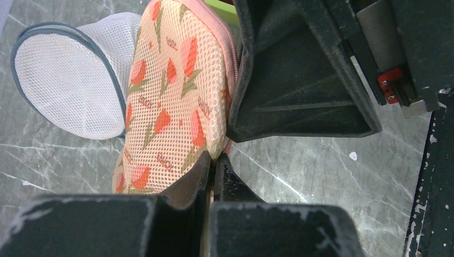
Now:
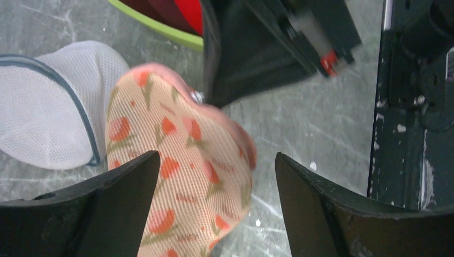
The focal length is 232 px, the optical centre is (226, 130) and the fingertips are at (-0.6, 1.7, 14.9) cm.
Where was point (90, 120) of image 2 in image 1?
[123, 91]
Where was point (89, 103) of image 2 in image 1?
[123, 74]
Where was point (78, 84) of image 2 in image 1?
[113, 54]
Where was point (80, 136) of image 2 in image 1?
[113, 107]
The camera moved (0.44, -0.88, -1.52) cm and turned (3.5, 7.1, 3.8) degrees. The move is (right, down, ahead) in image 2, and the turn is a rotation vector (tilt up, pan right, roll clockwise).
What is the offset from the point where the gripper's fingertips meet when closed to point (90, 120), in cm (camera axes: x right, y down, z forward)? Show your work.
In image 1: (123, 91)
Lens distortion: small
With the camera's turn undone = (123, 91) rotated by (-3.5, -7.1, -3.8) degrees = (85, 112)
Disparity in y = 112 − 120 = -8 px, too small to triangulate
Estimated depth ≈ 27.5 cm
Right of the camera ≈ -16.3 cm
Down from the camera ≈ -1.2 cm
Offset = (right, down, depth) − fingertips = (-16.3, -1.2, 27.5) − (-0.6, 1.7, 14.9) = (-15.7, -2.9, 12.6) cm
Would the fingertips close on that exact spot? no
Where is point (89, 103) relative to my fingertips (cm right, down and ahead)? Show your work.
In image 1: (123, 74)
Lens distortion: small
With the camera's turn undone = (123, 74) rotated by (-3.5, -7.1, -3.8) degrees = (85, 94)
Disparity in y = 94 − 103 = -9 px, too small to triangulate
Estimated depth ≈ 27.3 cm
Right of the camera ≈ -16.3 cm
Down from the camera ≈ -3.1 cm
Offset = (right, down, depth) − fingertips = (-16.3, -3.1, 27.3) − (-0.6, 1.7, 14.9) = (-15.7, -4.8, 12.4) cm
Would the fingertips close on that exact spot? no
